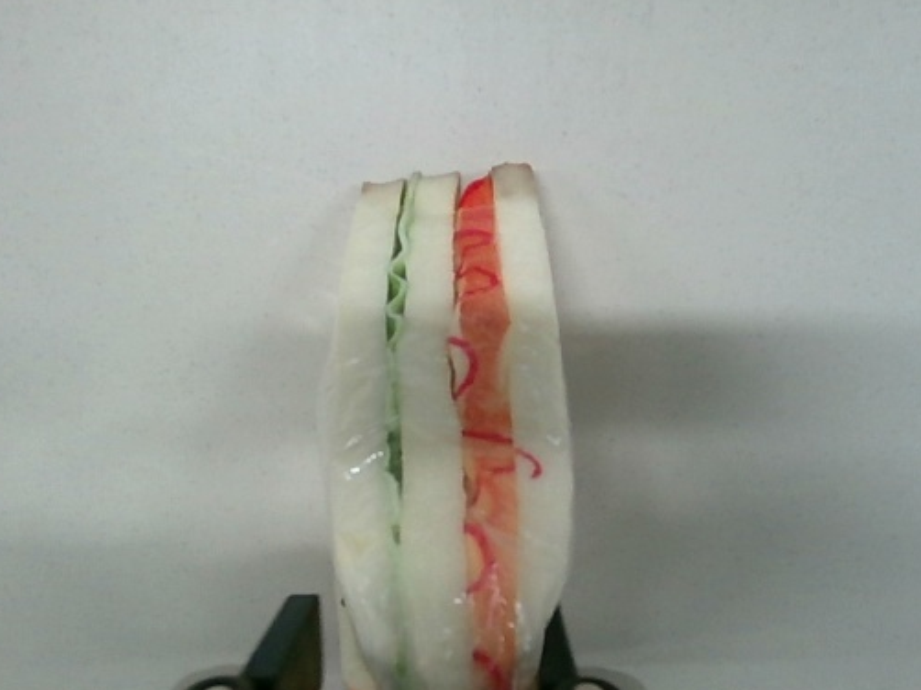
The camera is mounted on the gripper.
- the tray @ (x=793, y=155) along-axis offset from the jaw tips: 0.046 m
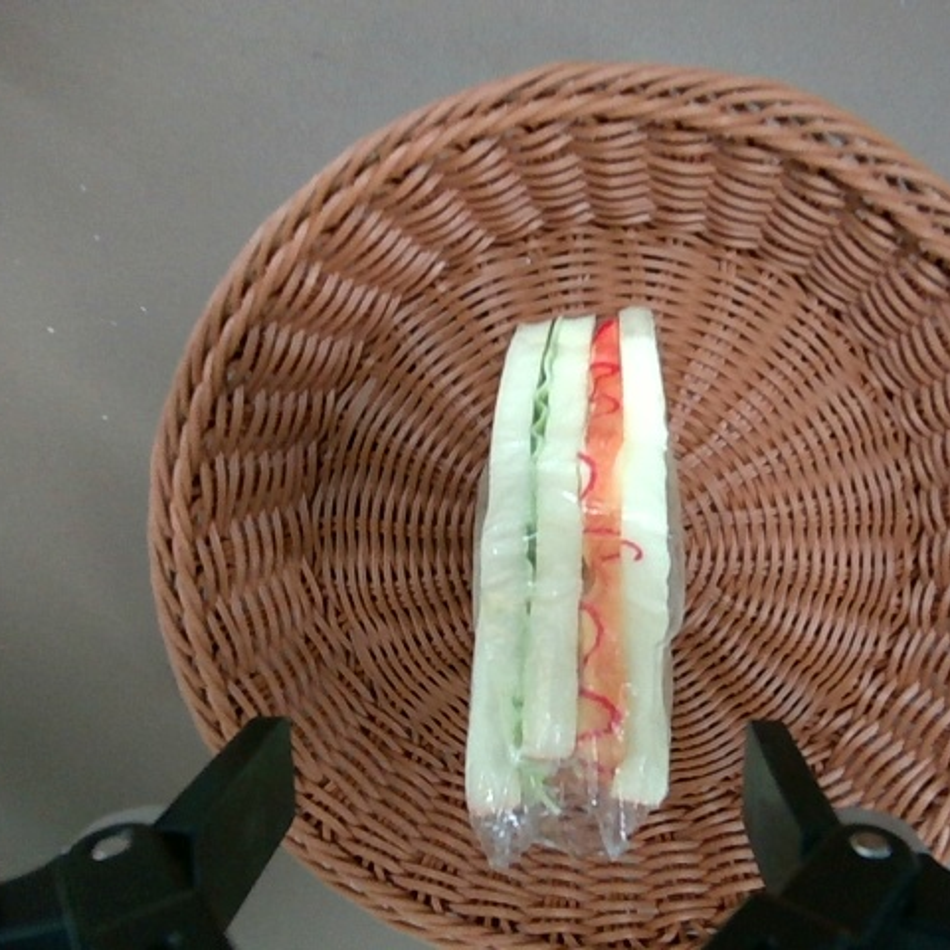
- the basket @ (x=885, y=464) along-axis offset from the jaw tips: 0.116 m
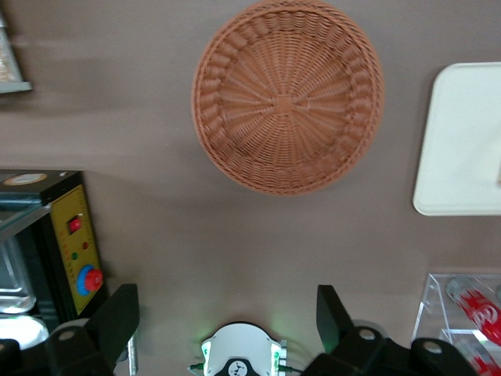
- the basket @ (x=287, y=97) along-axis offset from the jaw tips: 0.368 m
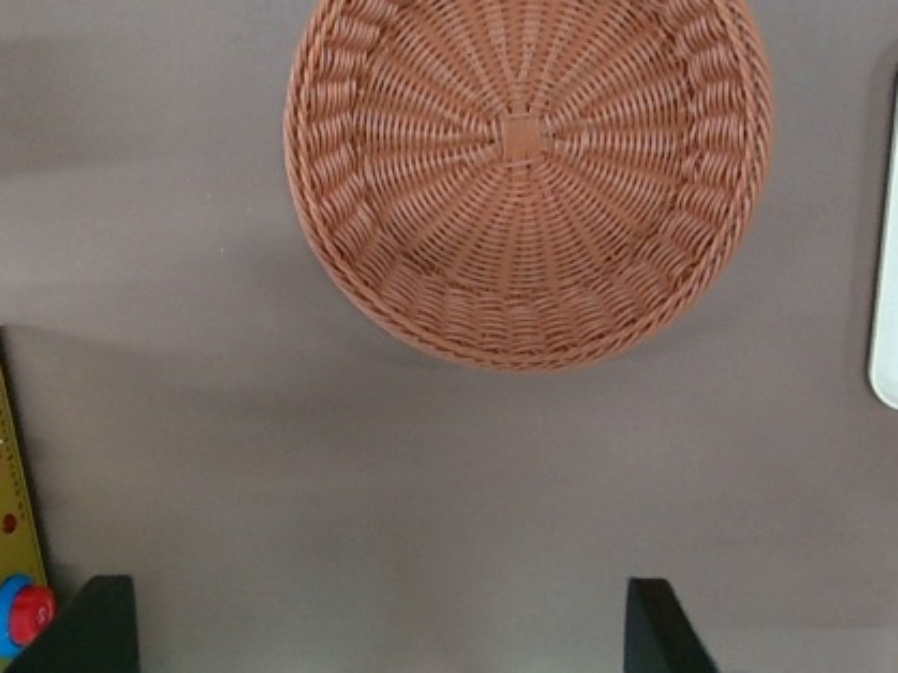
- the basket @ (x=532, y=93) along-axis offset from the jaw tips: 0.396 m
